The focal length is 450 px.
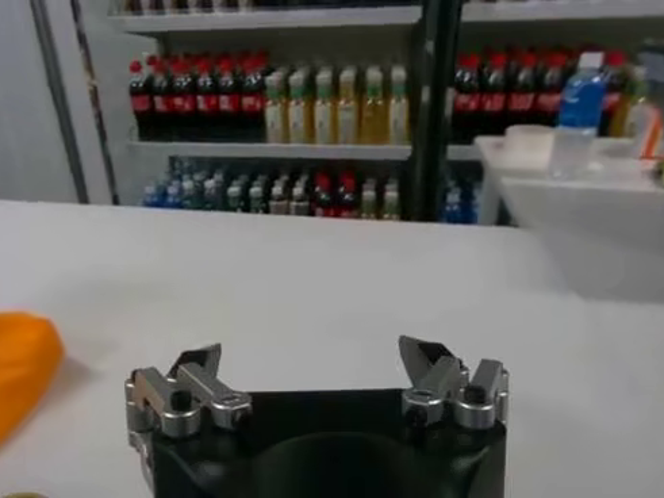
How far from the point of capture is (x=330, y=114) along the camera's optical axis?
1.29m

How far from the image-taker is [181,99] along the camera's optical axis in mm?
1317

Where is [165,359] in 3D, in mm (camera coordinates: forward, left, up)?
(374, 143, -95)

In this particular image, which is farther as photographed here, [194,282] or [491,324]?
[194,282]

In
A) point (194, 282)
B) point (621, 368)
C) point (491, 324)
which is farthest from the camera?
point (194, 282)

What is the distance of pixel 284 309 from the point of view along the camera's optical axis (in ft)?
1.45

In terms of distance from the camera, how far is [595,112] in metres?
0.77

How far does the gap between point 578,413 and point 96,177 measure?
2.23m

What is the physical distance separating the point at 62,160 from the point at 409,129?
1695 millimetres

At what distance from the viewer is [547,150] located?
0.98 metres

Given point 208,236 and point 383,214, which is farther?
point 383,214

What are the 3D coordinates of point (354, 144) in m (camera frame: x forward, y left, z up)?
(1.316, -0.064, 0.304)

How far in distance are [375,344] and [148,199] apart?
1266 mm

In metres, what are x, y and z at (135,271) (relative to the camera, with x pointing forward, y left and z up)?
(0.509, 0.230, -0.026)

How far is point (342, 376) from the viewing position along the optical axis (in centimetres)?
35.9

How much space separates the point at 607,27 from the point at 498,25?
0.32m

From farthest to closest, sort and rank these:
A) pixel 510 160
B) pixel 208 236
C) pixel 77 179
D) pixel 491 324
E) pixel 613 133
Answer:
pixel 77 179 → pixel 613 133 → pixel 510 160 → pixel 208 236 → pixel 491 324

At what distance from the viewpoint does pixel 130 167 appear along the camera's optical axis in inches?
57.38

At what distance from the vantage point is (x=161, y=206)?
1.46 m

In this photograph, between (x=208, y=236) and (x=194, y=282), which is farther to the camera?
(x=208, y=236)

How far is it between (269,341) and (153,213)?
374 mm

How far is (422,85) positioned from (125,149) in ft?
3.03

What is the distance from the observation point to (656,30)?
4.475 ft
